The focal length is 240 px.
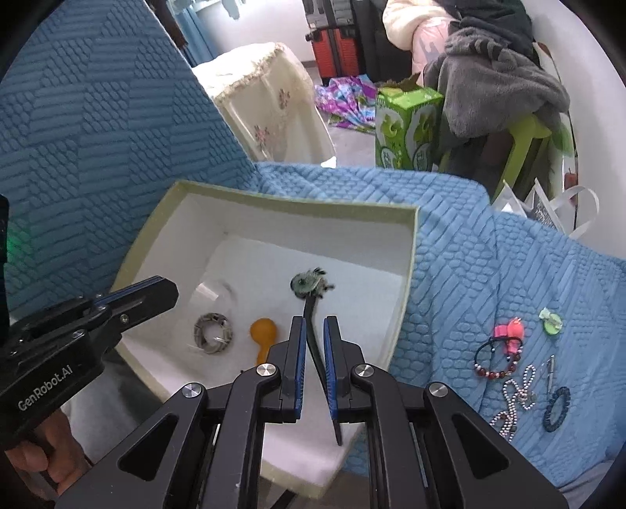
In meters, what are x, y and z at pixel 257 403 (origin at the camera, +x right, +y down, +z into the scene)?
(-0.016, 0.043, 0.062)

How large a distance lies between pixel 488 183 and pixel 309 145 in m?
0.661

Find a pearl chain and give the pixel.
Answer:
[517, 399]

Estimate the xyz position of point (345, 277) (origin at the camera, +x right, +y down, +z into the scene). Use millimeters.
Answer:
(35, 16, 240)

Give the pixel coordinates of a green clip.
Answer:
[549, 321]

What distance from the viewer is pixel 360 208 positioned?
0.148m

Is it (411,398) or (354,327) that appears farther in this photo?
(354,327)

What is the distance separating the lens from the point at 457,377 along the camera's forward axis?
170 mm

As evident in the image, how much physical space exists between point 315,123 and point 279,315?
588 mm

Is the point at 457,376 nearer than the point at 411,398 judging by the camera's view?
No

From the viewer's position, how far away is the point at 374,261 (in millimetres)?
218

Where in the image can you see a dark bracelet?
(557, 403)

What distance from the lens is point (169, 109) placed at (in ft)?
0.655

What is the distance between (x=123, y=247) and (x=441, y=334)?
325 mm

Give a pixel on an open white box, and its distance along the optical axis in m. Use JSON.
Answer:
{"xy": [297, 205], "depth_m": 0.167}

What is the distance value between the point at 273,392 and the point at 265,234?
0.203 metres

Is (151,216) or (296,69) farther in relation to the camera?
(296,69)

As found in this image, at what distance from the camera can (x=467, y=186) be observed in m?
0.252

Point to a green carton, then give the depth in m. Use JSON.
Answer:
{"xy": [405, 125], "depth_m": 0.503}

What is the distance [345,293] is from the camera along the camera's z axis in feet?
0.762

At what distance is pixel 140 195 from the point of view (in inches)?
7.93

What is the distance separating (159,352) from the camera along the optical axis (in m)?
0.216

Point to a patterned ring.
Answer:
[213,332]
